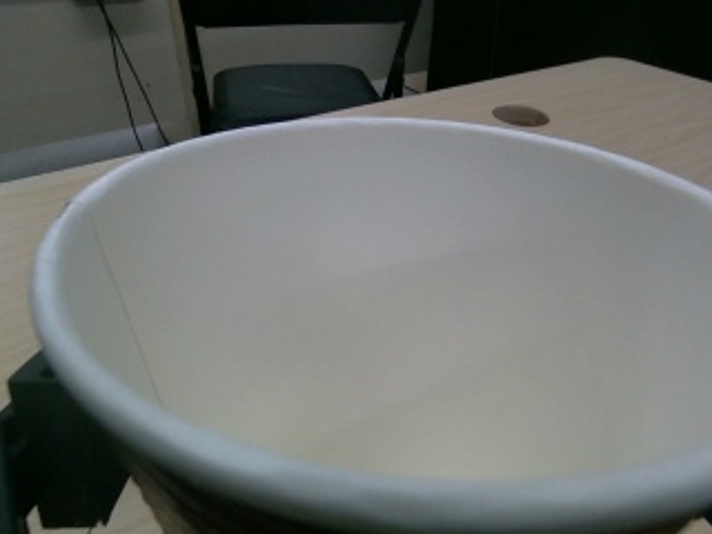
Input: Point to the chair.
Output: (288, 85)
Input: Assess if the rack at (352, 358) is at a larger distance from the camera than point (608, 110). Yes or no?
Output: I don't see any rack in this image.
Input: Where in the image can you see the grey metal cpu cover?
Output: This photo doesn't show any grey metal cpu cover.
